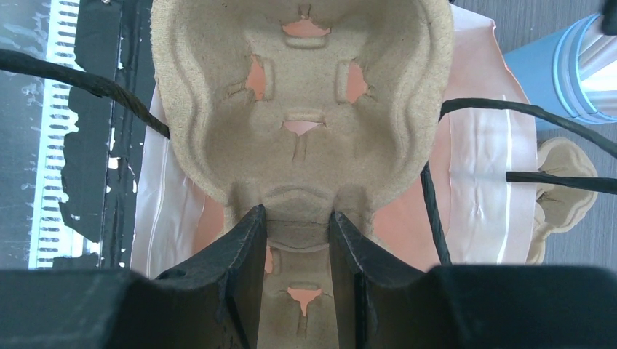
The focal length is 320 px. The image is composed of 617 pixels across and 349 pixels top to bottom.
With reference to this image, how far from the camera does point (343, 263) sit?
9.9 centimetres

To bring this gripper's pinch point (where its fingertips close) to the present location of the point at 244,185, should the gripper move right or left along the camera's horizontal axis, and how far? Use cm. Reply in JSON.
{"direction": "left", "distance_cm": 2.4}

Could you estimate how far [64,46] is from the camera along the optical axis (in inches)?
13.10

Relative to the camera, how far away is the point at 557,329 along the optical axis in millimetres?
30

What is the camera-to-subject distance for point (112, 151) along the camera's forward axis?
346mm

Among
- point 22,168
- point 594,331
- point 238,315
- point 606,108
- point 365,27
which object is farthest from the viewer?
point 22,168

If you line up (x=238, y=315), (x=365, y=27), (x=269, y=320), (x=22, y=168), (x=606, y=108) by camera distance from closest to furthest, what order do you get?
(x=238, y=315) → (x=365, y=27) → (x=269, y=320) → (x=606, y=108) → (x=22, y=168)

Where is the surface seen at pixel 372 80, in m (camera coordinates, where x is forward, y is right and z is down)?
(0.132, 0.029, -0.041)

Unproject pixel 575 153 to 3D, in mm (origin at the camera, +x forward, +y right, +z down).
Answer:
(387, 338, -31)

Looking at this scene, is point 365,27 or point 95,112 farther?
point 95,112

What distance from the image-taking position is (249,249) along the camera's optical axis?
9.7 cm

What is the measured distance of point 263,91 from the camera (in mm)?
151

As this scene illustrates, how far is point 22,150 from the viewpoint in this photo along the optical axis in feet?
1.072

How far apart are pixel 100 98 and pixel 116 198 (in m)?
0.111

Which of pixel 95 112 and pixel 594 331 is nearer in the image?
pixel 594 331

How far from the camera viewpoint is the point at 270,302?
161 mm

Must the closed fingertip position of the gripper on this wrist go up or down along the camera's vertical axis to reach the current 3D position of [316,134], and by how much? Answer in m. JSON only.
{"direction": "up", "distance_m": 0.039}

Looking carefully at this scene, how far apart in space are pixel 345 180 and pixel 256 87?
62 millimetres

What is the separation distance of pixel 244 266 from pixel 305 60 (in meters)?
0.096

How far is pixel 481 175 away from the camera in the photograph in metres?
0.345

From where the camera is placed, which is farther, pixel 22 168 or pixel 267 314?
pixel 22 168

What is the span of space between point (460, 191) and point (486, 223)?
0.156 ft

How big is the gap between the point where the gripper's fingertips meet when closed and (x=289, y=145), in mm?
34

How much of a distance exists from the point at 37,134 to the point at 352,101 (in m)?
0.356

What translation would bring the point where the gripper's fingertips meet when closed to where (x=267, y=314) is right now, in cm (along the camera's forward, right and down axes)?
(1.0, -1.6, 5.1)

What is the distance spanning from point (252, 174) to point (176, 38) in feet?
0.204

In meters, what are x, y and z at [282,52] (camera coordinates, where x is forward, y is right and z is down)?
(0.141, -0.010, -0.056)
